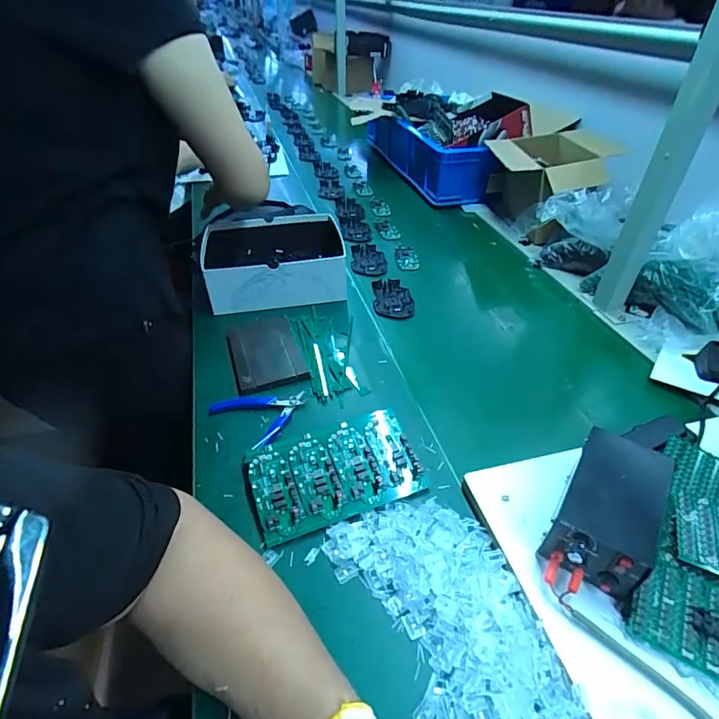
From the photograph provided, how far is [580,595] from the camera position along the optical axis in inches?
16.45

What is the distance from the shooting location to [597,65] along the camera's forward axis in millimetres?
1774

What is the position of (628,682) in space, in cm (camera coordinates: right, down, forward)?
(21.5, 25.9, 36.4)

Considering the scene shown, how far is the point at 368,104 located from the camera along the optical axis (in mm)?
1301

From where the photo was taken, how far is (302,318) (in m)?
0.753

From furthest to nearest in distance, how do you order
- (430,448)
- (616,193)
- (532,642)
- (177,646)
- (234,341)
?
(616,193)
(234,341)
(430,448)
(532,642)
(177,646)

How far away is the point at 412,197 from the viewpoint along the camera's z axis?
122.0 cm

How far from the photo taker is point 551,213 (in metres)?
0.890

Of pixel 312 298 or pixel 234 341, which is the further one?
pixel 312 298

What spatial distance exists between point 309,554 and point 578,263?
30.64 inches

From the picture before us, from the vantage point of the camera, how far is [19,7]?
44.1 cm

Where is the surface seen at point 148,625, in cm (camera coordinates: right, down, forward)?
(-16.7, 21.0, 35.8)

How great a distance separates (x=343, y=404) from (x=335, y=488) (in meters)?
0.141

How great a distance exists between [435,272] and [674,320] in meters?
0.417

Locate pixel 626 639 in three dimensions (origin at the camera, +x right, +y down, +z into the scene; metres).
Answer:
(0.232, 0.243, 0.395)

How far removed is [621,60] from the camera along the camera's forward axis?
68.14 inches

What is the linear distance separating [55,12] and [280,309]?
17.54 inches

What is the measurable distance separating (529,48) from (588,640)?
210.1cm

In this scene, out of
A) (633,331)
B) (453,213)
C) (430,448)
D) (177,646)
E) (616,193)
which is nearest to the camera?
(177,646)

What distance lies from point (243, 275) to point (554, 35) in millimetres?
1789

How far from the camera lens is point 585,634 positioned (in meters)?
0.390

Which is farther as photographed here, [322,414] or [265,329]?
[265,329]
